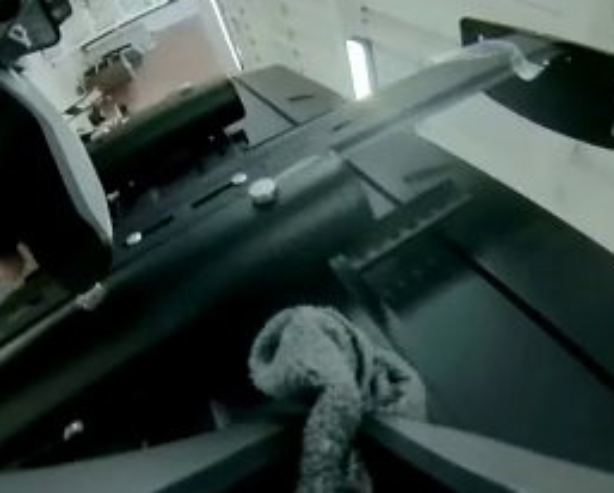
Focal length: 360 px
Give me the range from the camera to the spot at (608, 278).
=> 24.1 cm
Between the spot at (340, 13) and the spot at (290, 5), what's the distance?
=> 128.8 cm
How far does the spot at (591, 453) lie from the point of view of this shot?
=> 15.7 cm
